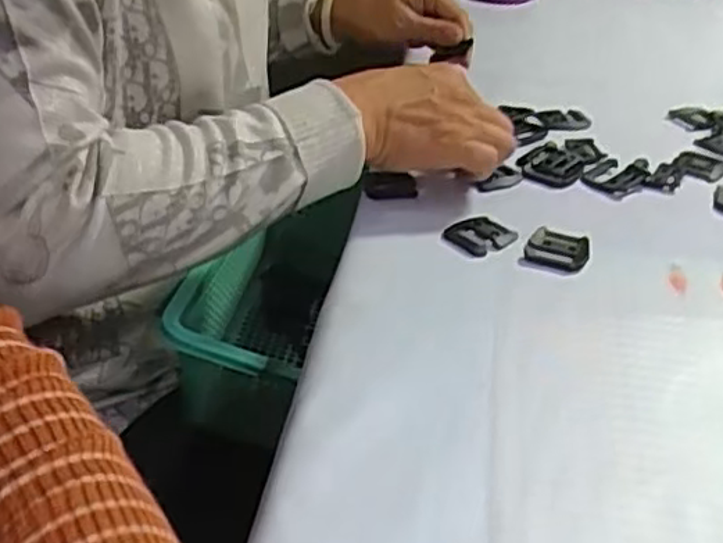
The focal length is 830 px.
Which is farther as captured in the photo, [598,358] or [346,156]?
[346,156]

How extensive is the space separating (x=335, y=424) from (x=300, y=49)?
0.555 m

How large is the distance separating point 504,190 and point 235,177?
22.3 centimetres

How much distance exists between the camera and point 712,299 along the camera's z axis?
49.3 centimetres

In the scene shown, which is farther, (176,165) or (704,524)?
(176,165)

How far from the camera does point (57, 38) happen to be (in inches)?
16.18

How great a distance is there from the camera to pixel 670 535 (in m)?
0.341

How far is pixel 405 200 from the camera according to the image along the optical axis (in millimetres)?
587

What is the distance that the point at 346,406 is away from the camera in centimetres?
40.0

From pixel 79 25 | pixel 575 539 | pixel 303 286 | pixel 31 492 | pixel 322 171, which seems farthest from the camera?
pixel 303 286

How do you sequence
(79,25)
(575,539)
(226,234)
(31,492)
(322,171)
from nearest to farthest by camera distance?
1. (31,492)
2. (575,539)
3. (79,25)
4. (226,234)
5. (322,171)

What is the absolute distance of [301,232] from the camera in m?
0.786

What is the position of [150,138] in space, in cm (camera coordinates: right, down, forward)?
(-11.5, -7.3, 45.1)

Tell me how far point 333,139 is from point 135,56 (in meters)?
0.130

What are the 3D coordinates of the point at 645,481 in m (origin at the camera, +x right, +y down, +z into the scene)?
(0.124, 0.091, 0.365)

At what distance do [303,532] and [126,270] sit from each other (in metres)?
0.177

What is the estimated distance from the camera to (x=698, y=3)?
3.768 feet

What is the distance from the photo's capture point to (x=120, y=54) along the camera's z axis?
49.6 cm

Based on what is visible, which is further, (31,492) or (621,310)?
(621,310)

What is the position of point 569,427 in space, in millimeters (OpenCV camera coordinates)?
(97, 72, 390)

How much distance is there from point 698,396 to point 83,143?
327 mm

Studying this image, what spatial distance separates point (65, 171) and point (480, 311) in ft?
0.760

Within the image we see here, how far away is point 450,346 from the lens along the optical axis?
438 mm
